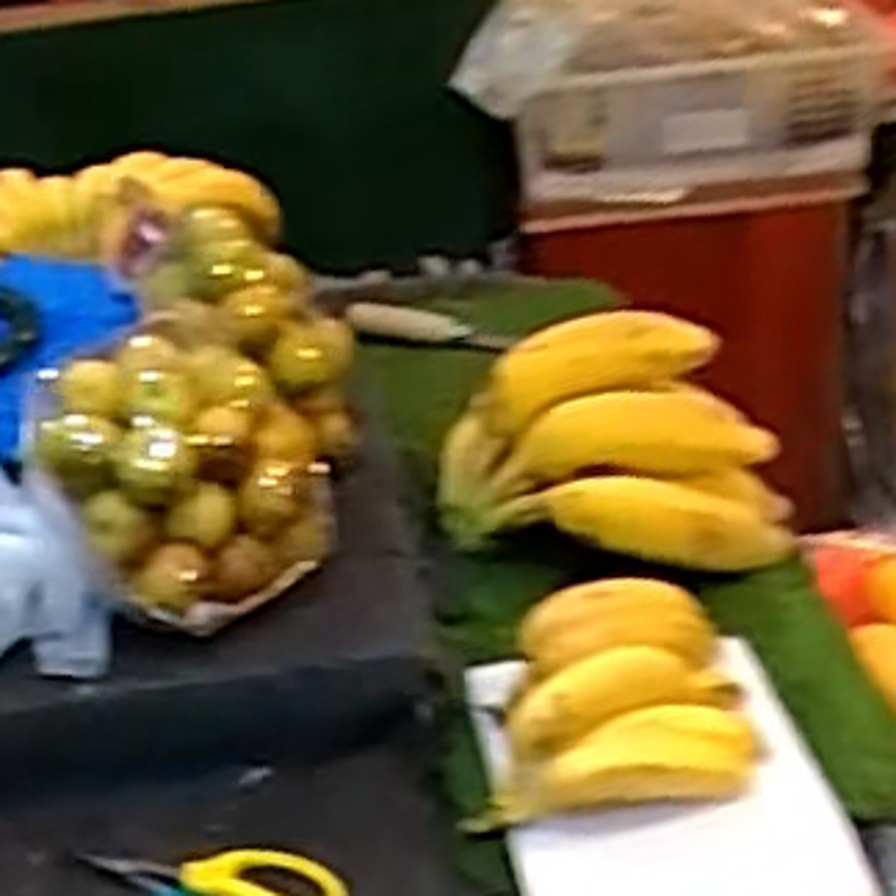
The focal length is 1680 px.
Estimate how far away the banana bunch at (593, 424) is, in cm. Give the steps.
Opposite edges: (441, 448), (779, 448)
Actual size ≈ 19.4 cm
Size in pixels = 779 − 441 = 338 px
Distance = focal length × actual size / size in pixels = 1680 × 19.4 / 338 = 96.4 cm
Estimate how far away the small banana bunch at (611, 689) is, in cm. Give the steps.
Opposite edges: (689, 594), (467, 829)
Actual size ≈ 15.7 cm
Size in pixels = √((689 − 467)² + (829 − 594)²) = 323 px
Distance = focal length × actual size / size in pixels = 1680 × 15.7 / 323 = 81.7 cm
